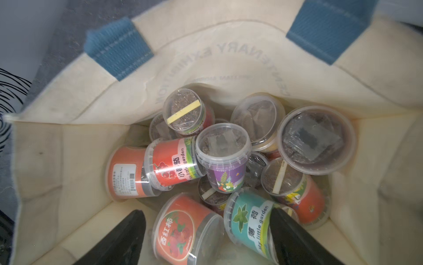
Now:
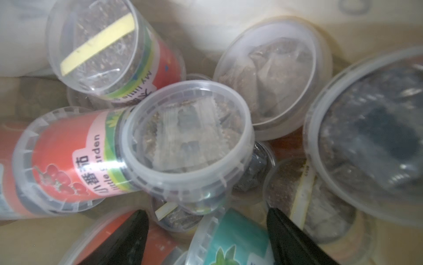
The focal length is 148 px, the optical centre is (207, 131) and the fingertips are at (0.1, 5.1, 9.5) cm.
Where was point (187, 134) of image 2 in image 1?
[221, 146]
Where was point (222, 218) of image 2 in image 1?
[240, 193]
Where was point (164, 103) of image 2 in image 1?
[208, 133]
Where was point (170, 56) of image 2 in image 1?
[209, 113]
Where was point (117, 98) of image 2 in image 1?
[188, 133]
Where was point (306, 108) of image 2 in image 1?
[276, 132]
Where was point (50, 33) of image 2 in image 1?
[163, 107]
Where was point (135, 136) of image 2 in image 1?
[199, 147]
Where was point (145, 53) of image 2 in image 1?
[202, 113]
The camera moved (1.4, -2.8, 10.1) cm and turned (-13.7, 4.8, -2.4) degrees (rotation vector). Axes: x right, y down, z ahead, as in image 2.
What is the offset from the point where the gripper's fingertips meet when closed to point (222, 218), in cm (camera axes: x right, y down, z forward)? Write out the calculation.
Same point in image 1: (240, 193)
Lens distortion: small
Without the rotation = (240, 193) rotated by (13.7, -4.8, 2.4) degrees = (224, 155)
Parallax in y = 155 - 218 = -63 px
Pixels from centre = 155 - 131 = 24 px
Depth = (focal length * move down - pixels from centre * move ahead) / parallax = (148 * (-2.8) - 24 * 10.1) / (-63) = (-414.4 - 242.4) / (-63) = -656.8 / (-63) = 10.4 cm
Right of the camera ≈ 1.1 cm
Down from the camera ≈ 5.7 cm
Offset = (right, down, depth) - fingertips = (1.1, 5.7, 10.4) - (0.1, 5.1, 9.5) = (1.0, 0.6, 0.9) cm
Between the fingers? maybe
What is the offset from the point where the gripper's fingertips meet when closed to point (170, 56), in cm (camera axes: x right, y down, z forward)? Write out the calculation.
Same point in image 1: (209, 113)
Lens distortion: small
Without the rotation = (209, 113) rotated by (13.7, -4.8, 2.4) degrees = (198, 75)
Parallax in x = 198 - 170 = 28 px
Pixels from centre = 198 - 207 = -9 px
Depth = (focal length * move right - pixels from centre * move ahead) / parallax = (148 * 1.4 - (-9) * 10.1) / 28 = (207.2 - (-90.9)) / 28 = 298.1 / 28 = 10.6 cm
Right of the camera ≈ -2.6 cm
Down from the camera ≈ -5.0 cm
Offset = (right, down, depth) - fingertips = (-2.6, -5.0, 10.6) - (0.1, 5.1, 9.5) = (-2.7, -10.1, 1.1) cm
Between the fingers? no
